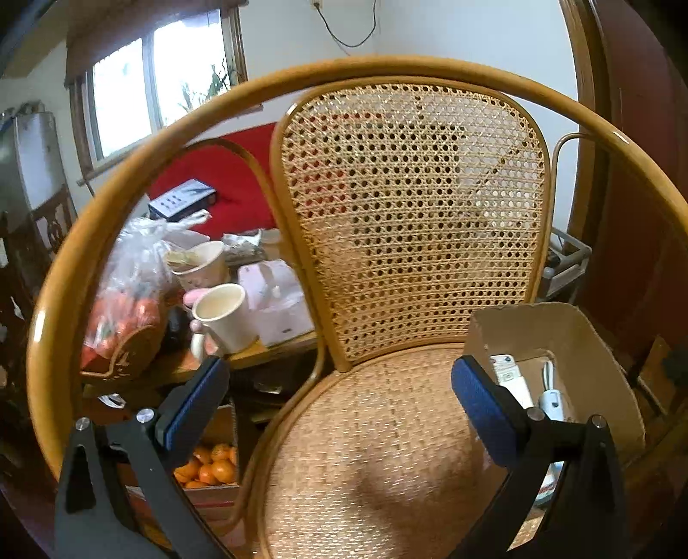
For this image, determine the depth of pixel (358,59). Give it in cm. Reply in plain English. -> Pixel (358,59) has a depth from the camera of 25.0 cm.
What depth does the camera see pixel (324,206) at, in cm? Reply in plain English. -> The range from the camera to pixel (324,206) is 30.6 cm.
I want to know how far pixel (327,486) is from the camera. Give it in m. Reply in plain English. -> The estimated depth of pixel (327,486) from the camera is 0.229 m.
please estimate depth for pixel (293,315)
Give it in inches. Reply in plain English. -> The range from the camera to pixel (293,315) is 16.6 in.
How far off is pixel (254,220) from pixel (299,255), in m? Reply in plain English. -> The estimated distance from pixel (254,220) to pixel (299,255) is 1.064 m.
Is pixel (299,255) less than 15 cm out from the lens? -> no
